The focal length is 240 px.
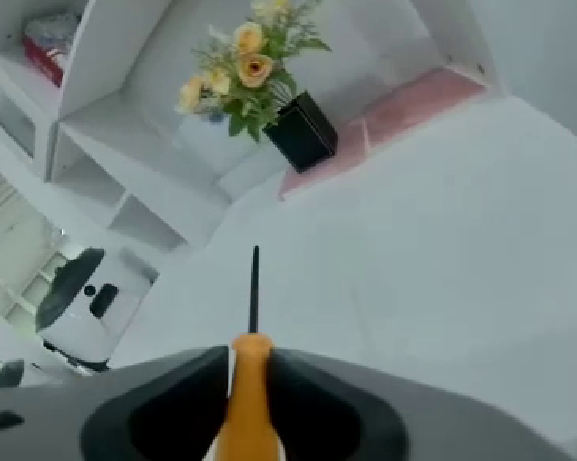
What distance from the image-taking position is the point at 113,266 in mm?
979

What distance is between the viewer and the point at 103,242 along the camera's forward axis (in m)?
1.178

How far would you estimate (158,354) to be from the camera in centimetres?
39.2

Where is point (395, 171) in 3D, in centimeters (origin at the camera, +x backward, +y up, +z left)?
(-31.9, 8.2, -15.0)

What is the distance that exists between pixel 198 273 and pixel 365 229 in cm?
41.0

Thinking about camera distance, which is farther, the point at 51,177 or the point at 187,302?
the point at 51,177

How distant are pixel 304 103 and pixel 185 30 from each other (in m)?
0.371

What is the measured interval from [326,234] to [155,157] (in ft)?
1.804

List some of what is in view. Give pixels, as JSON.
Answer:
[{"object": "handle", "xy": [242, 439]}]

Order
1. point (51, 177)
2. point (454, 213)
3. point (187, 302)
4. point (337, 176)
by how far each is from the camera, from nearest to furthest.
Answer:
point (454, 213) → point (337, 176) → point (187, 302) → point (51, 177)

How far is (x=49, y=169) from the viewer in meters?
0.510

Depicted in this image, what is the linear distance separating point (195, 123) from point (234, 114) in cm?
35.5

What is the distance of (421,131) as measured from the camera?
337 millimetres

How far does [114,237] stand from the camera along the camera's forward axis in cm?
69.8

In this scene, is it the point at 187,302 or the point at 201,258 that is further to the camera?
the point at 201,258

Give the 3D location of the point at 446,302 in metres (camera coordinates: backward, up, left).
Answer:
(-0.169, -0.055, -0.124)

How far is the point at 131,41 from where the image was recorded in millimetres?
413

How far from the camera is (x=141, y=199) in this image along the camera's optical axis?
0.534m
